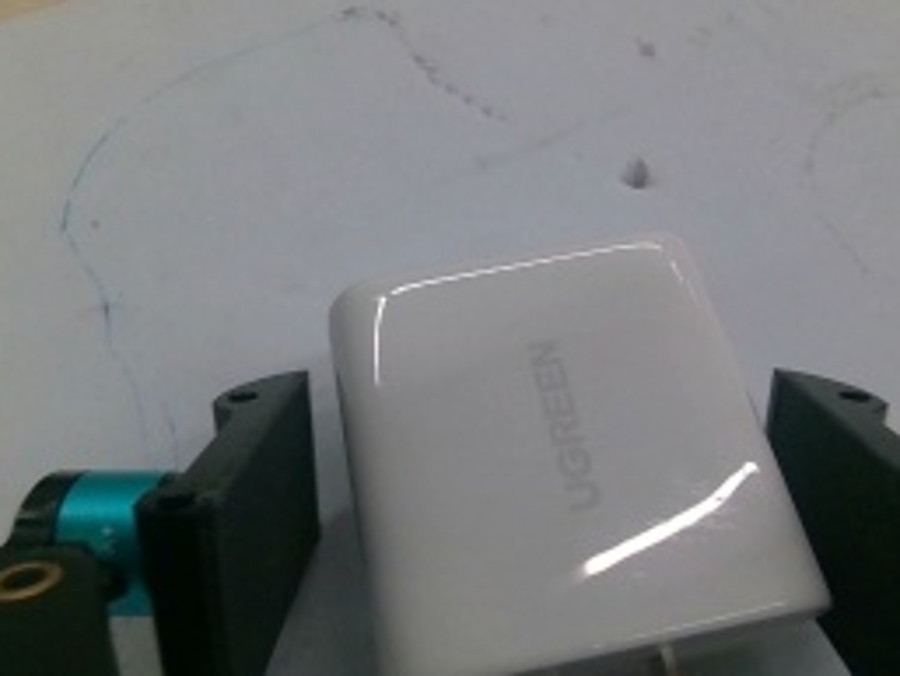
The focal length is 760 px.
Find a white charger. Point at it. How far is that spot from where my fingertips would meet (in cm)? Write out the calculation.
Where the fingertips would meet: pixel (538, 471), depth ≈ 11.4 cm
White charger: pixel (583, 537), depth ≈ 7.5 cm
Forward = object depth - fingertip depth = 7.5 - 11.4 = -3.9 cm
Right of the fingertips ≈ 0.1 cm
Down from the fingertips ≈ 0.4 cm
Distance = √(forward² + right² + down²) = √((-3.9)² + 0.1² + 0.4²) = 3.9 cm
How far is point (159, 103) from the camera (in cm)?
14.3
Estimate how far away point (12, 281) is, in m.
0.124
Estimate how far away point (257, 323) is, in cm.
12.1
